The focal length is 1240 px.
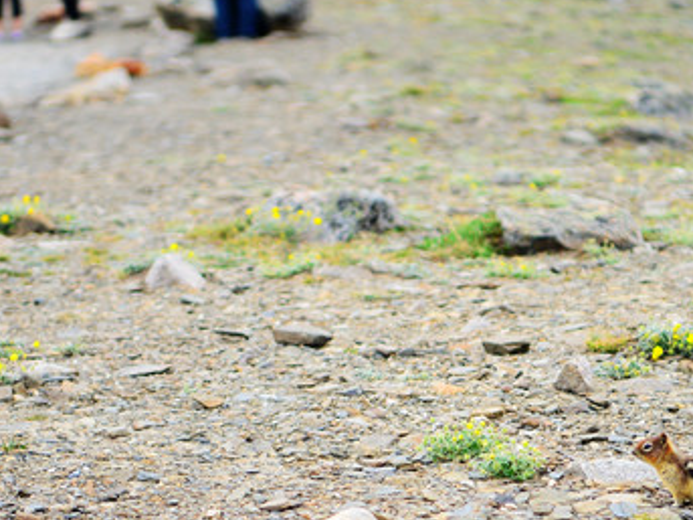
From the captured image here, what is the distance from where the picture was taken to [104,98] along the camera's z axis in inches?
636

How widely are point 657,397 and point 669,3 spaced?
58.2 feet

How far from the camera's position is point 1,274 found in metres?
9.87

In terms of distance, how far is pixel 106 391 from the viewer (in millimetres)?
7362

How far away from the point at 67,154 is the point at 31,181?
1.01 m

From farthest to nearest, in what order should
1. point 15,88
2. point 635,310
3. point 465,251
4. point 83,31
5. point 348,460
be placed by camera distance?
point 83,31
point 15,88
point 465,251
point 635,310
point 348,460

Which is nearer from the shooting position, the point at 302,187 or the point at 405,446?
the point at 405,446

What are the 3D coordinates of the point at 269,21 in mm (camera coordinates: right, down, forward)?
(-1158, -3614, 19313)

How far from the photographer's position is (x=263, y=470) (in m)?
6.14

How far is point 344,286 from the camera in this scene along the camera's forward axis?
9.12m

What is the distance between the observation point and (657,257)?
9373 mm

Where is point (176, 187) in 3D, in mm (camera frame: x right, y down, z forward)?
(-1611, -685, 12007)

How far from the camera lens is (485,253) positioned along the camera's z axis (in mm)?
9621

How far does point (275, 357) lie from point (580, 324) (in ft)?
6.47

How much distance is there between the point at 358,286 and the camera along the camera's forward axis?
29.9 feet

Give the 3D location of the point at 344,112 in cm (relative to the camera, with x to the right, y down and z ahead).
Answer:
(-2, -171, 1463)

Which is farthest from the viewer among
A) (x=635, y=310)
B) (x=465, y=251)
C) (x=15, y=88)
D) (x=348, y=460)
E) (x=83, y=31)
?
(x=83, y=31)

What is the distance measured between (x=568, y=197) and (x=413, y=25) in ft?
32.1

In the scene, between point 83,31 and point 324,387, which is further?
point 83,31

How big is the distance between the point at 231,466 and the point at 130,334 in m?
2.38

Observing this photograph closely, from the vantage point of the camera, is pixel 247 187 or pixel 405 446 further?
pixel 247 187

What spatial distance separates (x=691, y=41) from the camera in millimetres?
19771

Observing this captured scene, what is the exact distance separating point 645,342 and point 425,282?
212 cm
